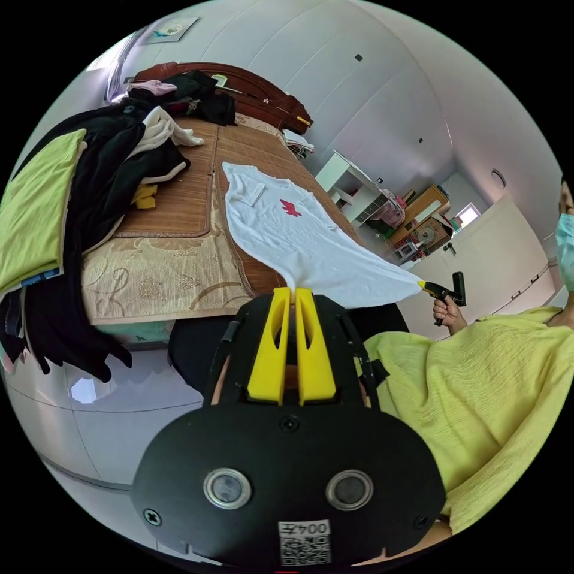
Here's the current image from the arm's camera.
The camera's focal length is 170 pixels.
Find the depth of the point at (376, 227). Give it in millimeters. That's 4320 millimeters.
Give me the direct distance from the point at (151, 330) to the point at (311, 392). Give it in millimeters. Somewhere around 487 millimeters.
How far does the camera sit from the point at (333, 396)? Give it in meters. It's 0.059 meters away.
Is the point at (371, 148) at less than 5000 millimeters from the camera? yes
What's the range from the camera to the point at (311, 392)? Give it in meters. It's 0.060 meters away.
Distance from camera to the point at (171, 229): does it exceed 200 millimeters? yes
